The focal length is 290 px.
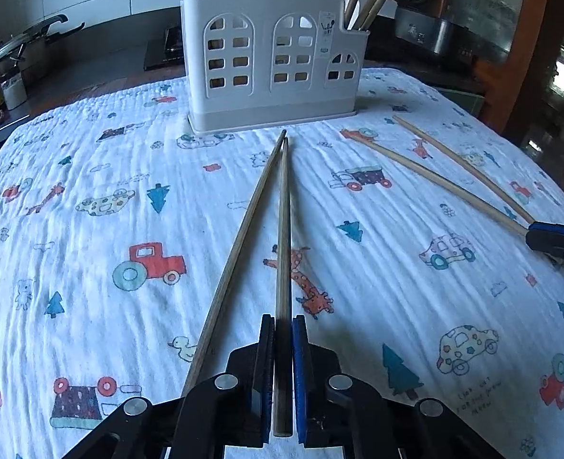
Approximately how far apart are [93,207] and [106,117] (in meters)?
0.20

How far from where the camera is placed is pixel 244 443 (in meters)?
0.06

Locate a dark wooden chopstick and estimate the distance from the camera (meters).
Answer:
(283, 237), 0.169 meters

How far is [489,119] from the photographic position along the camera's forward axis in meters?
0.87

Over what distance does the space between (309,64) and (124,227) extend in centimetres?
22.5

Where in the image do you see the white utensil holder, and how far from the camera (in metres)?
(271, 56), 0.241 metres

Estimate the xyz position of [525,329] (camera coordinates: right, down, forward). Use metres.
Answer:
(0.166, 0.064, 0.140)

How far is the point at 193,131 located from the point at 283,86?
10.1cm

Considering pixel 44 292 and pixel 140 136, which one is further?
pixel 140 136

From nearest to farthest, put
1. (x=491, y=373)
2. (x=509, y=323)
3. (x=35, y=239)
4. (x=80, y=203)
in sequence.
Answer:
(x=491, y=373), (x=509, y=323), (x=35, y=239), (x=80, y=203)

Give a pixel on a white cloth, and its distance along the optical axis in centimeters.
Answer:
[90, 237], 17.4 centimeters

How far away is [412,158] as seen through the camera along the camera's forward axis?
267 mm

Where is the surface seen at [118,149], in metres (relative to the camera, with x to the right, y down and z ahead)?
(-0.164, -0.082, 0.256)

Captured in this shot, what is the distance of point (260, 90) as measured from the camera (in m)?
0.26

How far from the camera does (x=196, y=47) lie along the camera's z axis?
0.703 feet

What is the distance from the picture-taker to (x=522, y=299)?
0.516 ft

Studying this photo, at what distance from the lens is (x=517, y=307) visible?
0.15 metres

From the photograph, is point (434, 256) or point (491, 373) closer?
point (491, 373)

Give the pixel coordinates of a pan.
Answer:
(38, 56)

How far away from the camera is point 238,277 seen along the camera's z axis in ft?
0.53

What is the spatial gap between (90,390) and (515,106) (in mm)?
1275
